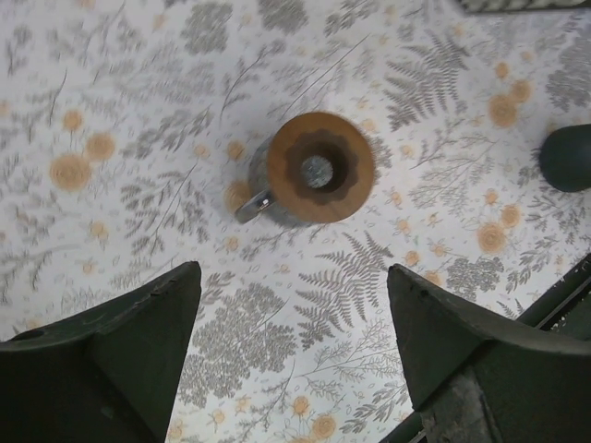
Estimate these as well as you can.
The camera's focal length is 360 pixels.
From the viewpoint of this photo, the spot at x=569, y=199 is 0.50 meters away.
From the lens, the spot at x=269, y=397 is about 0.41 meters away.
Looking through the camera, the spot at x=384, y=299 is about 0.44 meters away.
